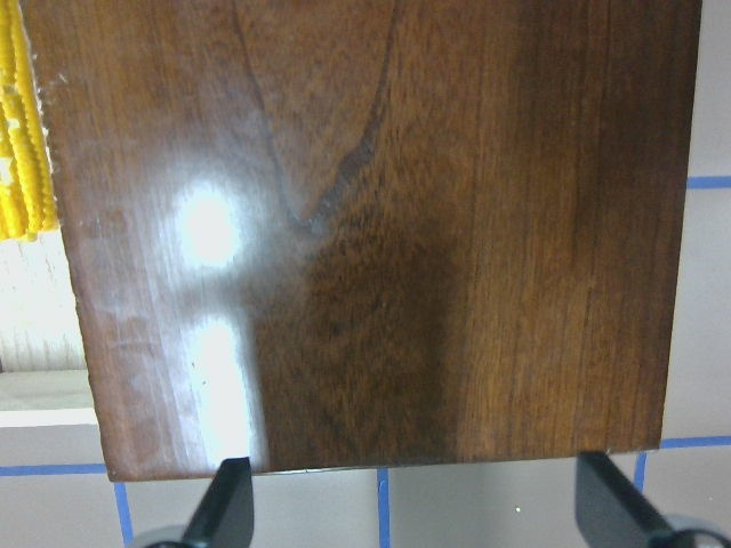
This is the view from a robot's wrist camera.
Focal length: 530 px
From this vantage point, how far off is the spot at pixel (377,524)? No need to be exact. 50 centimeters
distance the spot at pixel (661,401) and the spot at pixel (377,524)
No need to be exact. 34 centimeters
Is the spot at pixel (704,203) located more distant from the camera compared to the spot at pixel (106,260)? yes
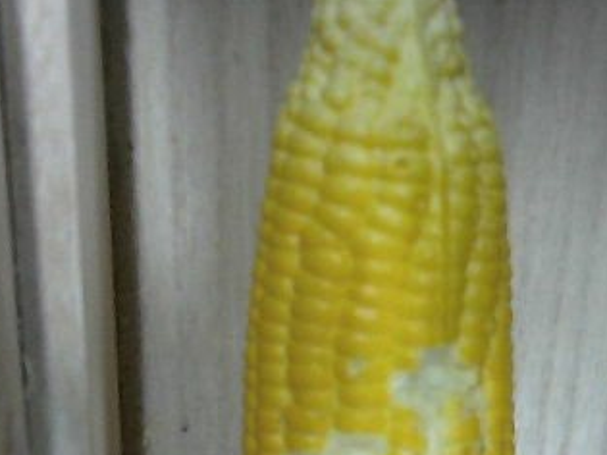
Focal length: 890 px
From this vantage point, how far off is the spot at pixel (236,280)? No need to be exact. 17 centimeters
distance the spot at pixel (195,346) and the spot at pixel (51,108)
No need to be exact. 6 centimeters
Is the spot at pixel (51,108) located more distant from the camera compared to the spot at pixel (232,267)? no
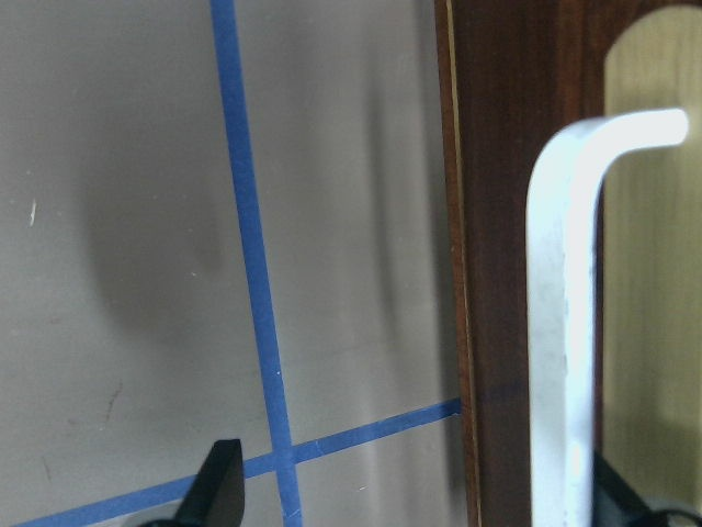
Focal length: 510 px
From this vantage point, how far off is the spot at pixel (188,197)? No need to be exact. 22 centimeters
distance the spot at pixel (361,394) and the spot at pixel (366,233)
No need to be exact. 8 centimeters
Is the spot at pixel (663,204) located more distant from the camera compared to the spot at pixel (366,233)? no
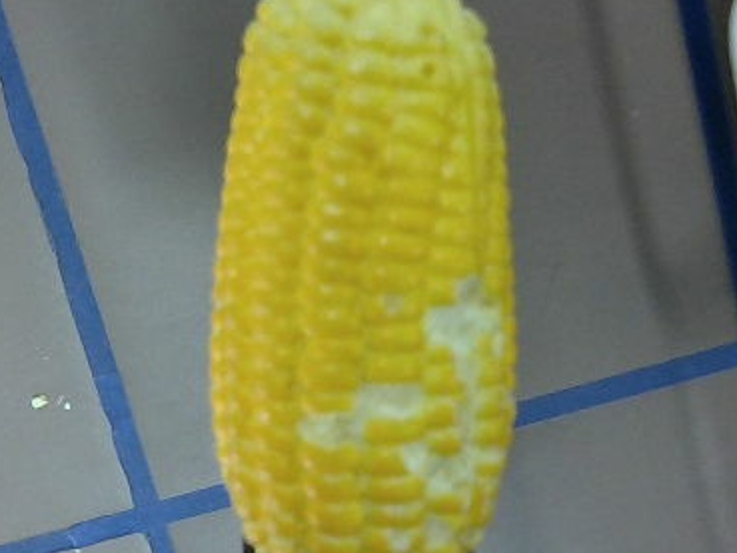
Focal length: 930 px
From this vantage point, how far off is the spot at pixel (556,282)? No need to be exact. 36 centimeters
distance the spot at pixel (598,372) and the spot at pixel (556,282)
No need to be exact. 4 centimeters
Is the spot at pixel (568,290) located more distant from the camera compared to the spot at pixel (336,248)? yes
